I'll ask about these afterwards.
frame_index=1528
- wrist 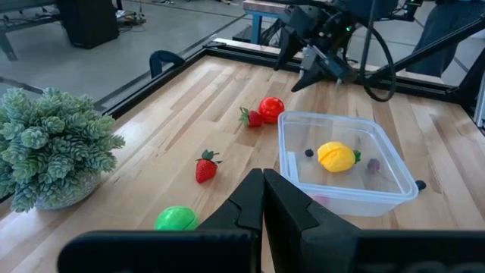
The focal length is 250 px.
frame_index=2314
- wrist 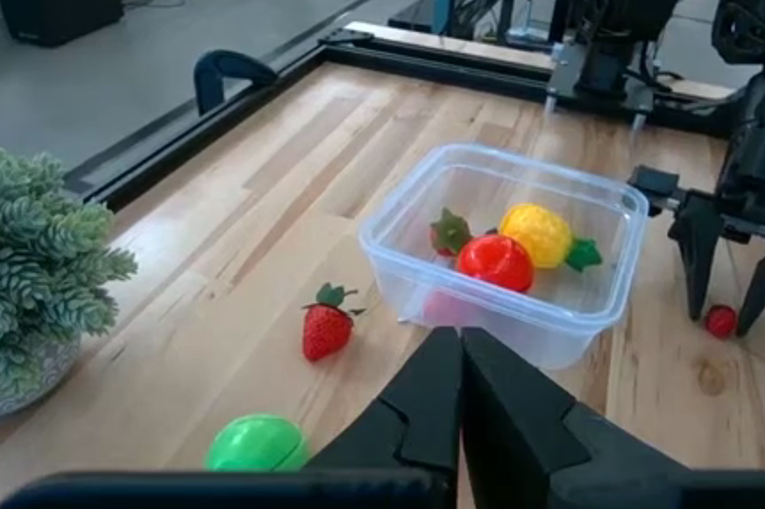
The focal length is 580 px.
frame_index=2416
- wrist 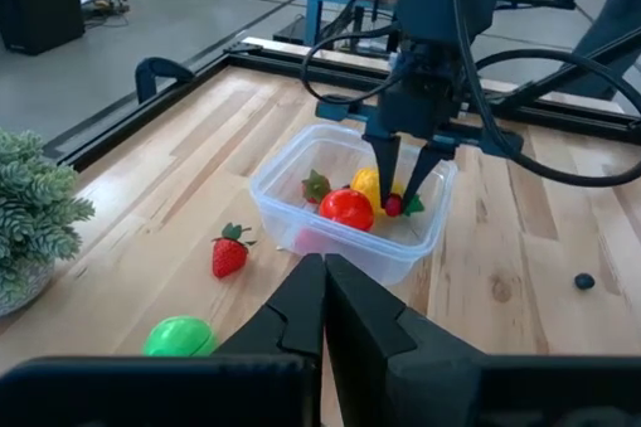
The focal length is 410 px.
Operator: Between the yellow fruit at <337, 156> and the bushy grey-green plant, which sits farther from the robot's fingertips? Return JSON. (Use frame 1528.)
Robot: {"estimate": "yellow fruit"}
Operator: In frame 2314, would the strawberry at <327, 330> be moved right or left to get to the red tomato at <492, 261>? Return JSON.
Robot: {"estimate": "right"}
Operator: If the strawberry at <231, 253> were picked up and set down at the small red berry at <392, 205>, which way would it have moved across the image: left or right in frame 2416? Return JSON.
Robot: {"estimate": "right"}
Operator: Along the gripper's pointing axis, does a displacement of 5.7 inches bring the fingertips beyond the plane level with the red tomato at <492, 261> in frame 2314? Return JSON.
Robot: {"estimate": false}
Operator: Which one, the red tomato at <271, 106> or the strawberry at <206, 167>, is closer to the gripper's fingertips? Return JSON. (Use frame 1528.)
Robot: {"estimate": "strawberry"}
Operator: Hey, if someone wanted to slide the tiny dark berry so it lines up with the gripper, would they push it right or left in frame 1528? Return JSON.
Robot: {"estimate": "left"}
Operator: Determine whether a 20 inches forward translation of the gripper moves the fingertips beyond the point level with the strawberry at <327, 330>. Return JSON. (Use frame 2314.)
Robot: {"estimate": true}
